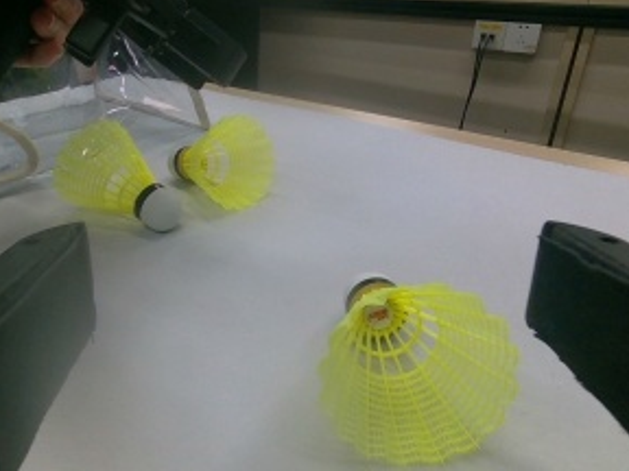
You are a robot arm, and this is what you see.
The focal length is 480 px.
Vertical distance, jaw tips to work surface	9 cm
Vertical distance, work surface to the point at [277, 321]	0 cm
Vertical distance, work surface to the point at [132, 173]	3 cm
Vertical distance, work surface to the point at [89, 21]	12 cm
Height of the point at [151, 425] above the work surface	0 cm
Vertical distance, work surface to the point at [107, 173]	3 cm
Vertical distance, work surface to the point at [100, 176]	3 cm
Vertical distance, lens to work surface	15 cm
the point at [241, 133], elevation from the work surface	4 cm
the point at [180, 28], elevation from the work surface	12 cm
